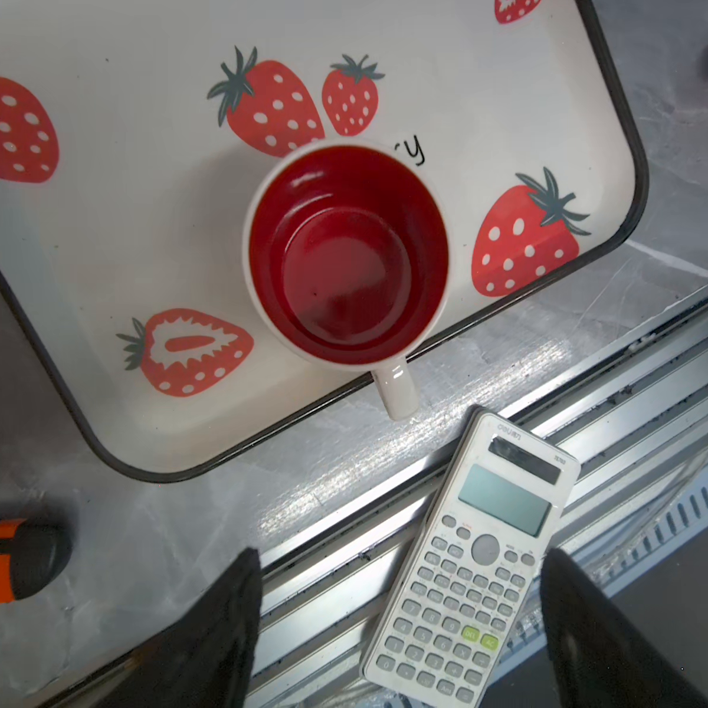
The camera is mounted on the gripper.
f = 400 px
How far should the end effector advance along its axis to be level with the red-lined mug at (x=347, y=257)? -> Approx. 16.5 centimeters
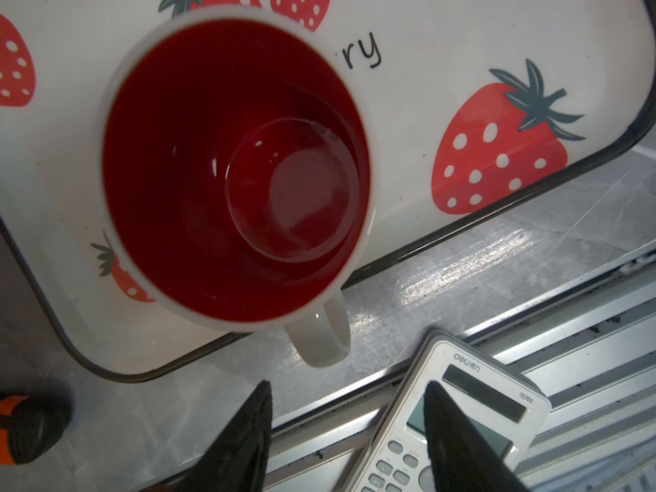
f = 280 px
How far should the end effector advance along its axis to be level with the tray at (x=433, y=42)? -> Approx. 11.4 centimeters
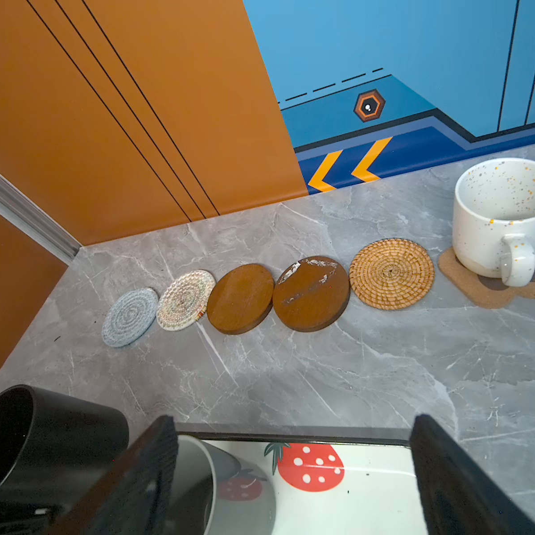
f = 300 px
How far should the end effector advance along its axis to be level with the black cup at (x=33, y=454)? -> Approx. 8.3 centimeters
